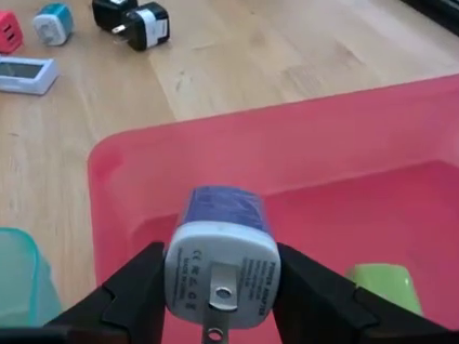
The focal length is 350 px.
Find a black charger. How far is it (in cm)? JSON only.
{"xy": [142, 28], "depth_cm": 33.2}
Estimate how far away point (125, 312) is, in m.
0.063
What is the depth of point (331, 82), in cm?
30.7
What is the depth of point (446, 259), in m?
0.200
